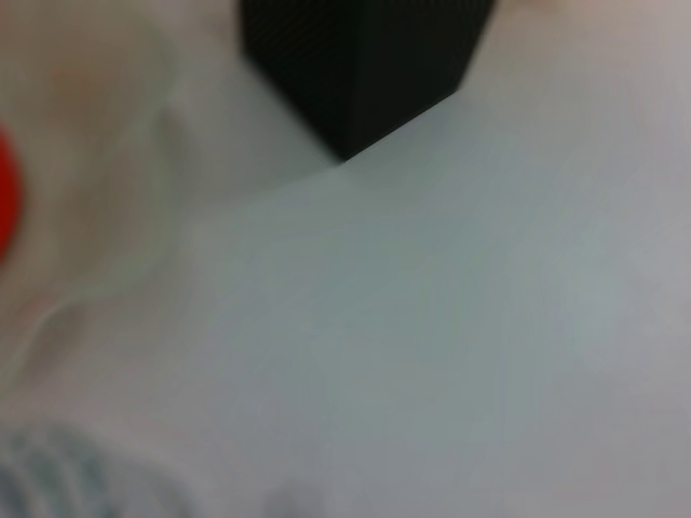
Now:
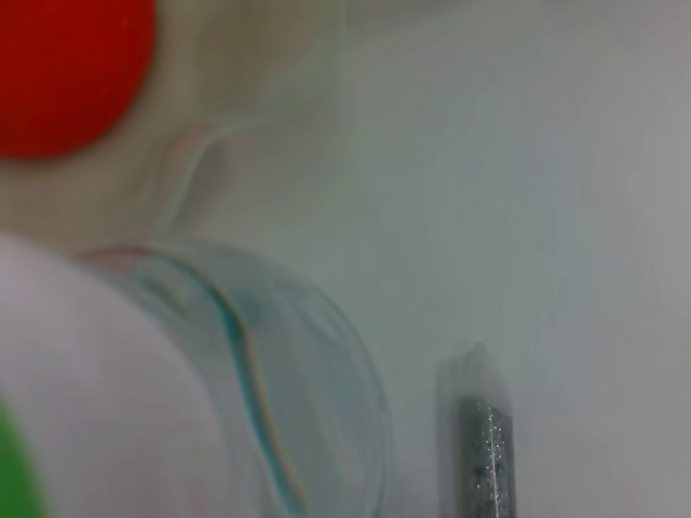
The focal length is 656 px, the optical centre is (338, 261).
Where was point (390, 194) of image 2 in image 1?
[228, 349]
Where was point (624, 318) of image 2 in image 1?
[426, 453]
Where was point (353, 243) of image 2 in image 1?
[194, 393]
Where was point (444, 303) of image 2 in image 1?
[273, 446]
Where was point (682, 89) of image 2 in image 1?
[468, 257]
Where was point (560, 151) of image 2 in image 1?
[372, 309]
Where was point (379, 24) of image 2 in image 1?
[223, 204]
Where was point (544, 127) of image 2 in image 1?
[359, 290]
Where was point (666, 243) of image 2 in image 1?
[459, 386]
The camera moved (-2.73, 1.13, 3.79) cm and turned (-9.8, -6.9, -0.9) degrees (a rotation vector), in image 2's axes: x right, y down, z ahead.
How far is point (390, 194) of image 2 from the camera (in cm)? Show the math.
Match in image 1: (228, 349)
Lens distortion: small
With the camera's turn undone = (228, 349) rotated by (9.8, 6.9, 0.9) degrees = (308, 235)
Shift in x = 308 − 390 = -82 px
Pixels from centre = 308 − 338 = -30 px
Depth = (focal length × move right − pixels from centre × move ahead) / shift = (656 × (-2.73) − (-30) × 3.79) / (-82) = (-1790.88 − (-113.7)) / (-82) = -1677.18 / (-82) = 20.5 cm
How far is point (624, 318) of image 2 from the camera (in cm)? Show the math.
Match in image 1: (426, 453)
Lens distortion: small
With the camera's turn undone = (426, 453) rotated by (9.8, 6.9, 0.9) degrees = (502, 341)
Shift in x = 502 − 624 = -122 px
Pixels from centre = 502 − 338 = 164 px
Depth = (focal length × move right − pixels from centre × move ahead) / shift = (656 × (-2.73) − 164 × 3.79) / (-122) = (-1790.88 − 621.56) / (-122) = -2412.44 / (-122) = 19.8 cm
